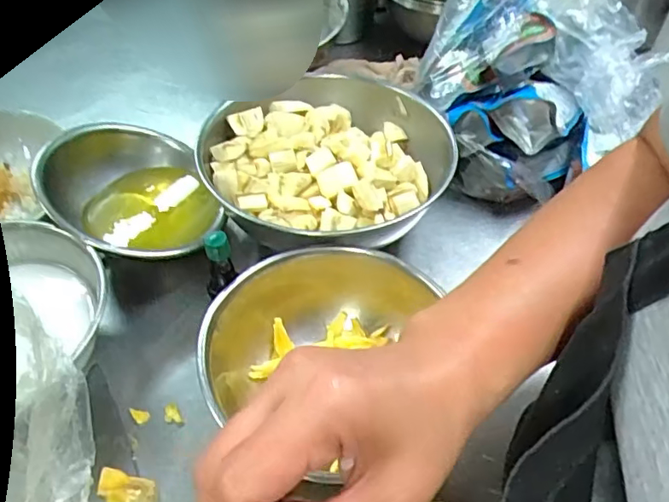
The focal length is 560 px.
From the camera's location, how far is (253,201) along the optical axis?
1.536 feet

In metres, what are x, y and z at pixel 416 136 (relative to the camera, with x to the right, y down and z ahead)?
(0.081, -0.113, 0.549)

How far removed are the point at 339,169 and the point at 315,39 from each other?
1.299ft

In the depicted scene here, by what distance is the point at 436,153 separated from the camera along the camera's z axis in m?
0.557

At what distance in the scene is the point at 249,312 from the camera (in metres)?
0.426

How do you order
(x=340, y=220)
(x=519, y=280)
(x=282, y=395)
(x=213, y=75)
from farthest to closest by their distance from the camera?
(x=213, y=75) > (x=340, y=220) > (x=519, y=280) > (x=282, y=395)

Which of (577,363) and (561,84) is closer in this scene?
(577,363)

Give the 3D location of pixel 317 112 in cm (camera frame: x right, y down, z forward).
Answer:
(-1.6, -13.0, 52.5)

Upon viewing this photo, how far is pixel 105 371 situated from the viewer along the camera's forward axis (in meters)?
0.426

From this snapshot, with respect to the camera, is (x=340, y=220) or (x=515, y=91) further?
(x=515, y=91)

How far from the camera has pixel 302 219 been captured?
18.15 inches

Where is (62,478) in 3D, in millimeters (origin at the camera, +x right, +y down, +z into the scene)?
(-160, 134, 326)

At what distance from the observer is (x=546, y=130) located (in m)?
0.499

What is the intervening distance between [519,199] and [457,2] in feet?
0.678

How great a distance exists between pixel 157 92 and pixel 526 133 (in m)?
0.424

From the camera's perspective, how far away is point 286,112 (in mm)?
520

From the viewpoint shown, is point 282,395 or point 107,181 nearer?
point 282,395

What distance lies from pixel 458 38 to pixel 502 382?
15.81 inches

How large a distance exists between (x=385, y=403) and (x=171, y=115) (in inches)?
21.02

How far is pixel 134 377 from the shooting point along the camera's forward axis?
0.430 metres

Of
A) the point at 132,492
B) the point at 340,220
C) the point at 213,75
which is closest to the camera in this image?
the point at 132,492

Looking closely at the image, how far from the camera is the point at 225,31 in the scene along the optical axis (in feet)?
2.780

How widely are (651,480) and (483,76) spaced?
16.19 inches
